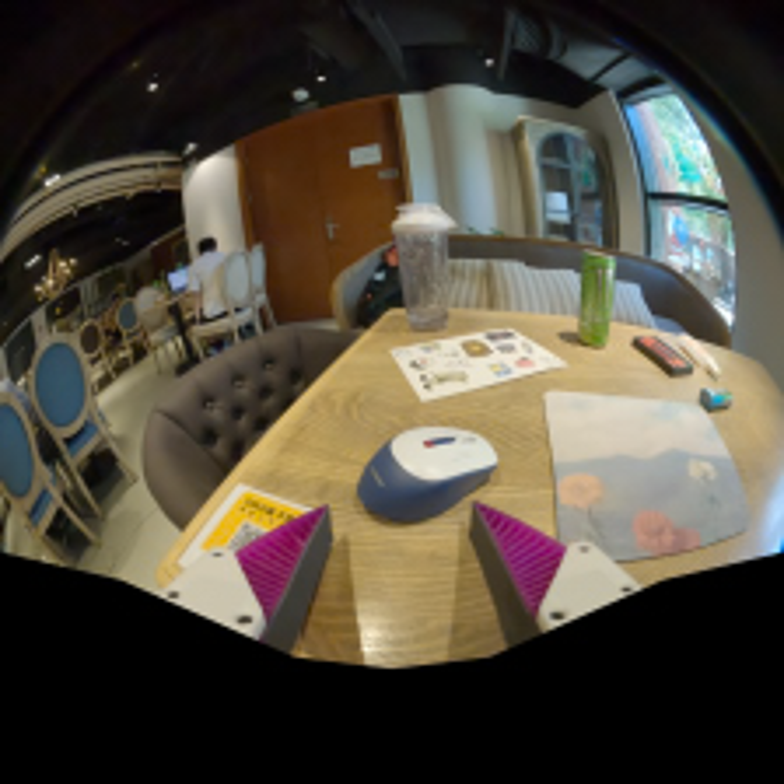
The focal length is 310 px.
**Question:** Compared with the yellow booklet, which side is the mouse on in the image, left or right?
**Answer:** right

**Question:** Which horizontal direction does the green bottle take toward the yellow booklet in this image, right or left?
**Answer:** left

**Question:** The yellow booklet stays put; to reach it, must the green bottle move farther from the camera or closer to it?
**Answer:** closer

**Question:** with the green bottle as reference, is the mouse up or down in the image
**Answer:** down

